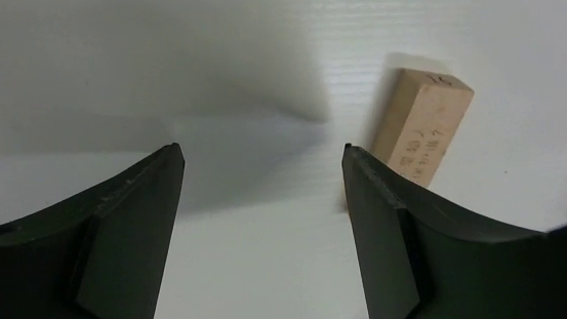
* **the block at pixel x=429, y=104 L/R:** Right
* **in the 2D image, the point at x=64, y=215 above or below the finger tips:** Below
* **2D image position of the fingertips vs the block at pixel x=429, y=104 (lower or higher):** Lower
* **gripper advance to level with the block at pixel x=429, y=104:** 1.4 cm
